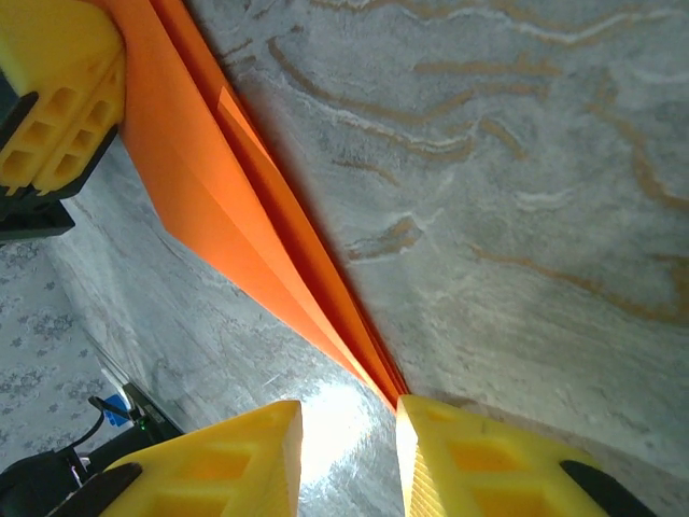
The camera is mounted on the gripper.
further back: the spot at (531,250) or the spot at (178,318): The spot at (178,318)
range to the spot at (215,248): 15.3 cm
front-most of the spot at (546,219), the spot at (54,385): The spot at (546,219)
measured depth of the spot at (276,340): 15.0 cm
the spot at (477,189) distance from viewpoint: 6.9 cm
